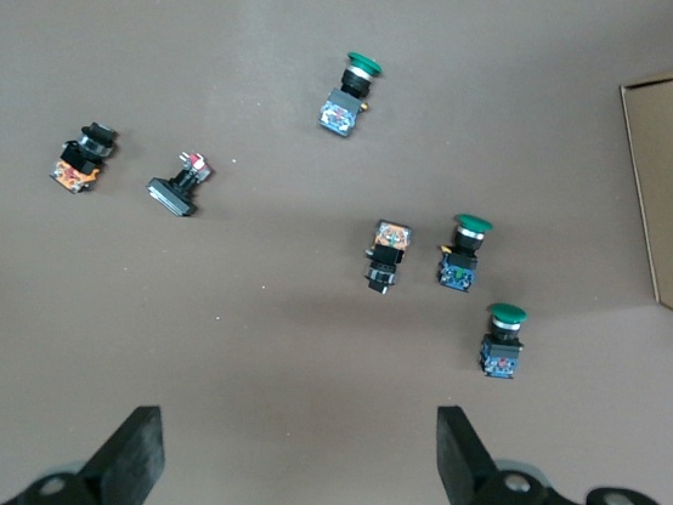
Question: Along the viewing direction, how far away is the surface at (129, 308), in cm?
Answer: Estimated at 55.5 cm.

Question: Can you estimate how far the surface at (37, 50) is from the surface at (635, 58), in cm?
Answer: The distance is about 62.8 cm.

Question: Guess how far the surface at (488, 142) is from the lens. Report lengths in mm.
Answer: Looks like 501 mm.

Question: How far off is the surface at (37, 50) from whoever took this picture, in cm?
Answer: 49.7 cm from the camera.

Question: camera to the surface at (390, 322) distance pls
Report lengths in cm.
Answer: About 54.6 cm from the camera.

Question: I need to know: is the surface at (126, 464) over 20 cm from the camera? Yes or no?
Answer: no

